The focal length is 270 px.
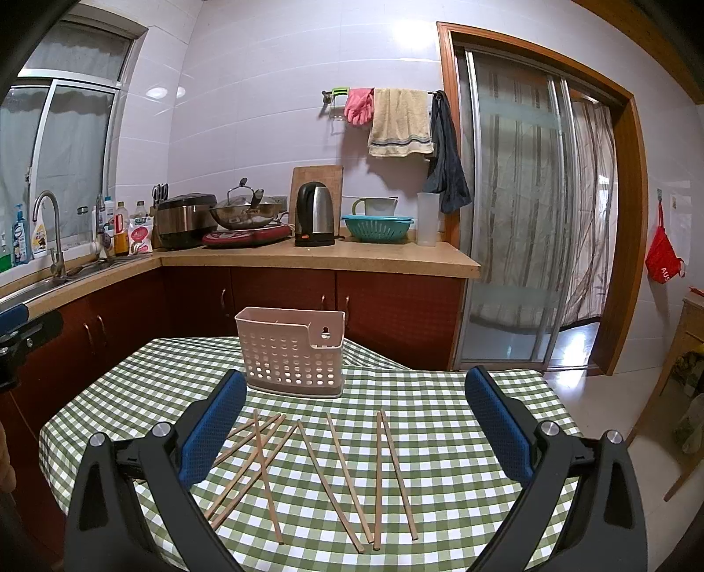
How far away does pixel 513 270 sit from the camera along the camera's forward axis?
1.445m

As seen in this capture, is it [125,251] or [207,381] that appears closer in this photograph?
[207,381]

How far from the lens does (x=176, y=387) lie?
434mm

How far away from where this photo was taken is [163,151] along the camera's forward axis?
123.8cm

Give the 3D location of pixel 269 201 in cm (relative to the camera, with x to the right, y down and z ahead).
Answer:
(-33.5, -37.6, 98.8)

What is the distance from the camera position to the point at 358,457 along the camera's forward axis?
0.329 meters

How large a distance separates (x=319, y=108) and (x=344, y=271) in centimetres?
95.9

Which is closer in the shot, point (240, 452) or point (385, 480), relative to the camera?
point (385, 480)

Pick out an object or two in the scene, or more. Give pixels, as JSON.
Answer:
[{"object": "sliding glass door", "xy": [528, 229]}]

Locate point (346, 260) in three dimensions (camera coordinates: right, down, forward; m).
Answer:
(-0.022, -0.100, 0.743)

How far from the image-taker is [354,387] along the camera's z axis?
0.489 metres

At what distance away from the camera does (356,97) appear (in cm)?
97.9

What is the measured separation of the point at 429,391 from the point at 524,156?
1550 millimetres

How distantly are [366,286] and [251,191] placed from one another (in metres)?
0.583

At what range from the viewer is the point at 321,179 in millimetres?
1198

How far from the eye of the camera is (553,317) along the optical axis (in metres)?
1.351

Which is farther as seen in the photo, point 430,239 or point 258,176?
point 258,176

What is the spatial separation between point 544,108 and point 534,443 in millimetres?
1975
